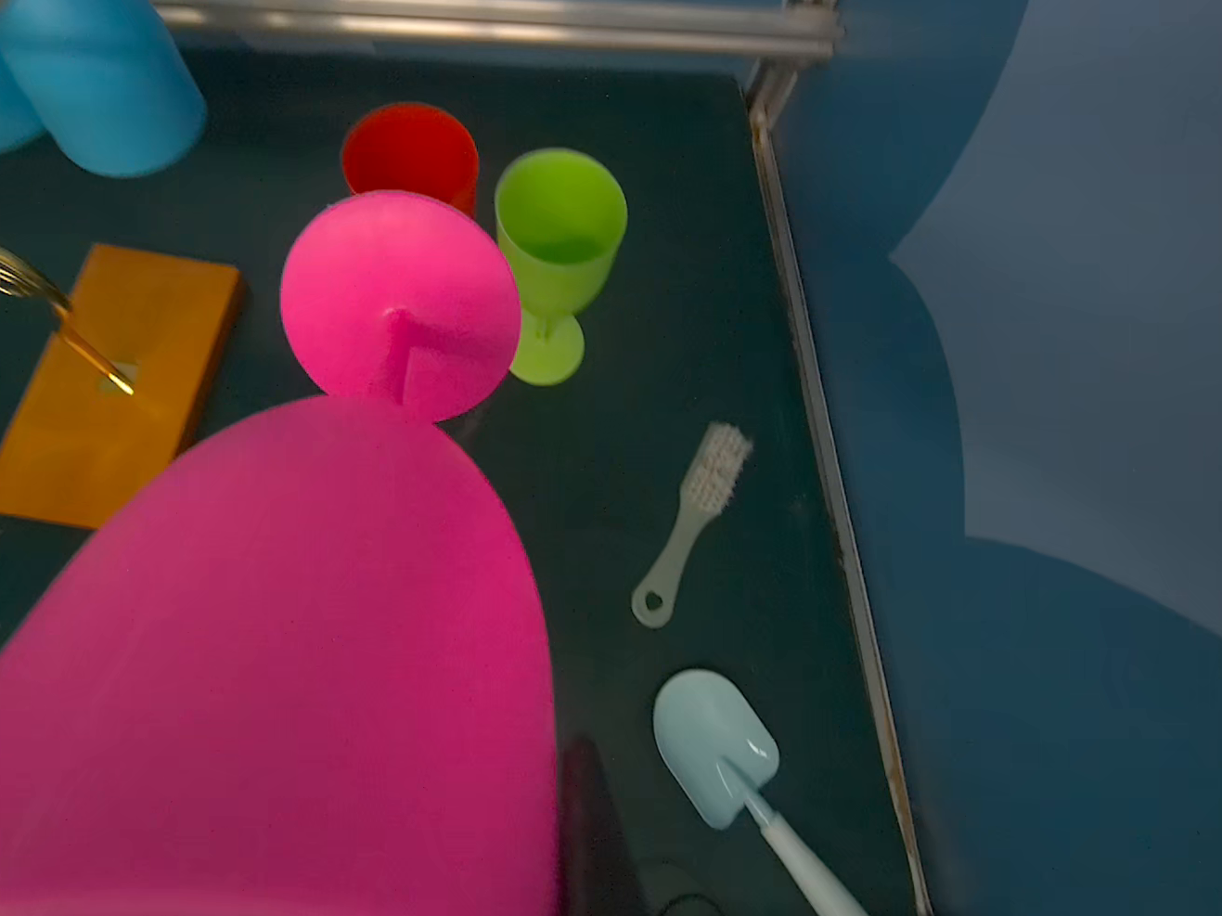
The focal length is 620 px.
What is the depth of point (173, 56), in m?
0.353
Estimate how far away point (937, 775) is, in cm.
45.3
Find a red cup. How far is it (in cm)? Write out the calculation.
Position in the image: (408, 145)
Opposite edges: (345, 140), (478, 166)
Size in pixels = sqrt((478 - 345)**2 + (166 - 140)**2) = 136 px
True size ~ 8.6 cm
Distance = focal length * true size / size in pixels = 620 * 8.6 / 136 = 39.2 cm
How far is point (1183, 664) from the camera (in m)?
0.298
